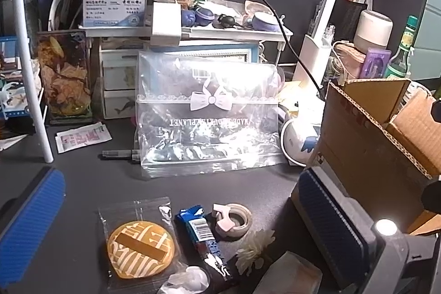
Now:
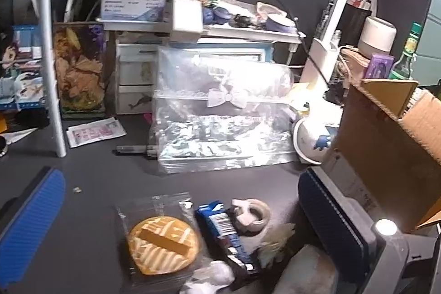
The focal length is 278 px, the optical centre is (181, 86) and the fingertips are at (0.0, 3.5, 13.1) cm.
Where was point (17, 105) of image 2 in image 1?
[4, 114]
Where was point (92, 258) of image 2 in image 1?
[73, 261]
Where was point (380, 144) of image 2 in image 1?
[363, 149]
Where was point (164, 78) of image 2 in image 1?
[146, 83]
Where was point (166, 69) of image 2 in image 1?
[148, 74]
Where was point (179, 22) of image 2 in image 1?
[157, 26]
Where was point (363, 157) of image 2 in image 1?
[345, 162]
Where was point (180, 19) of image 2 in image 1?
[158, 23]
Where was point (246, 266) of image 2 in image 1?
[223, 272]
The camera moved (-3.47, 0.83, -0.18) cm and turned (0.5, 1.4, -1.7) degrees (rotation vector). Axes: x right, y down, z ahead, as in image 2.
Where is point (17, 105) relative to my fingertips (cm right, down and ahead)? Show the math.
In image 1: (4, 114)
Lens distortion: too large to triangulate
Estimated depth ≈ 30.4 cm
Right of the camera ≈ -20.6 cm
Down from the camera ≈ 2.4 cm
From the fingertips = (right, down, depth) − fingertips = (-20.6, 2.4, 30.4) − (0.0, 3.5, 13.1) = (-20.6, -1.1, 17.3) cm
Would the fingertips close on that exact spot? no
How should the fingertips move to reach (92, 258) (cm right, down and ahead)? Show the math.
In image 1: (73, 261)
Lens distortion: too large to triangulate
Estimated depth ≈ 23.2 cm
Right of the camera ≈ -9.1 cm
Down from the camera ≈ 17.4 cm
From the fingertips = (right, down, depth) − fingertips = (-9.1, 17.4, 23.2) − (0.0, 3.5, 13.1) = (-9.1, 13.9, 10.1) cm
Would the fingertips close on that exact spot? no
